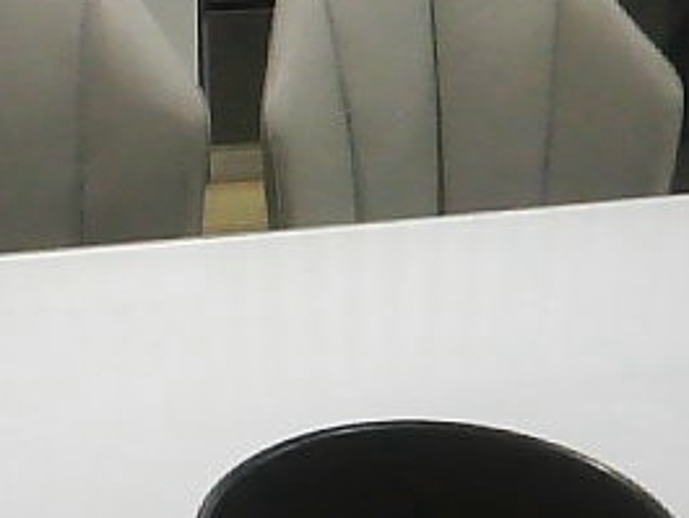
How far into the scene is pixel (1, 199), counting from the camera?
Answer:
I'd estimate 1.377 m.
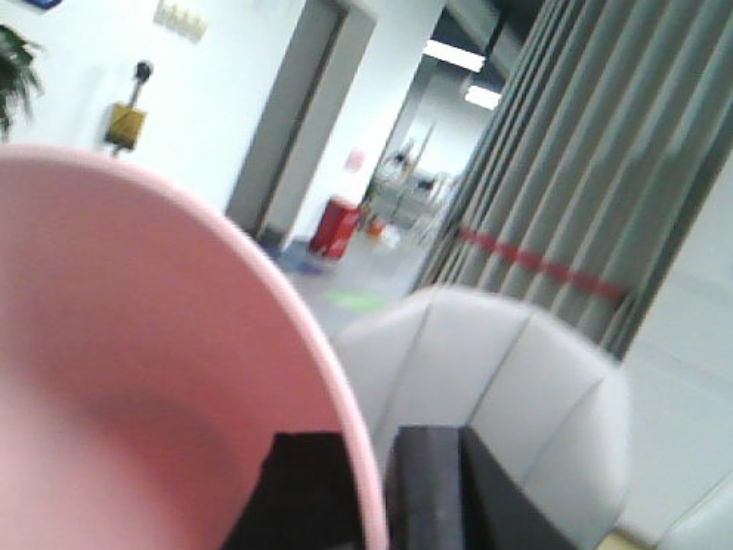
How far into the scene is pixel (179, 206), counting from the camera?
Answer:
I'd estimate 0.113 m.
